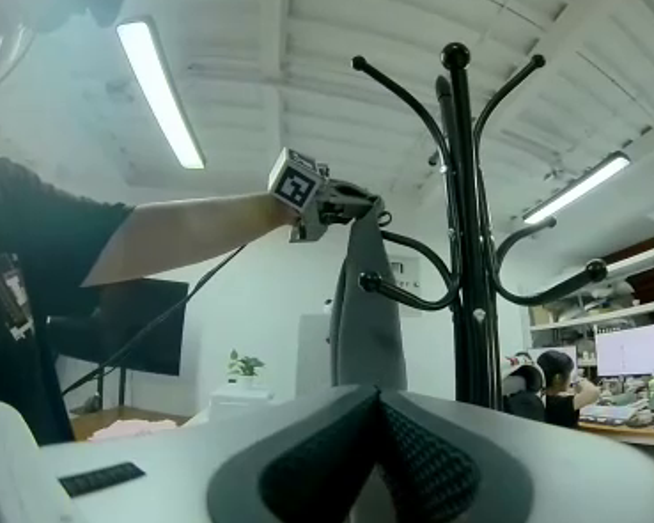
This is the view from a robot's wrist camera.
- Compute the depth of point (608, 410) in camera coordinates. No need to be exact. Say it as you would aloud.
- Ninety-one centimetres
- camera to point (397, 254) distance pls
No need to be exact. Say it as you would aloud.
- Two hundred forty-six centimetres
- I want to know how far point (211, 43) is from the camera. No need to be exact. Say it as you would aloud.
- One hundred thirty-three centimetres
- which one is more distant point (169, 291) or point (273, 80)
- Point (169, 291)
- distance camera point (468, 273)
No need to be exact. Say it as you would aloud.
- Twenty-five centimetres
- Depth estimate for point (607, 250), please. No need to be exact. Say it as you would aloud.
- Two hundred sixty-six centimetres
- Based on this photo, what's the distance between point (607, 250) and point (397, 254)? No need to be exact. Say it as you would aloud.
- Three hundred forty-five centimetres
